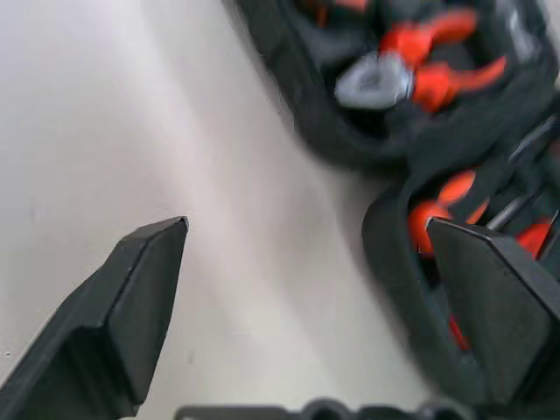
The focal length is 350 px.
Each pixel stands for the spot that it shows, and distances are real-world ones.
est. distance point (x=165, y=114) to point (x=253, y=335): 0.083 m
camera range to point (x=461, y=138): 0.161 m
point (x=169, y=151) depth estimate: 0.120 m
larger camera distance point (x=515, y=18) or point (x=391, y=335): point (x=515, y=18)
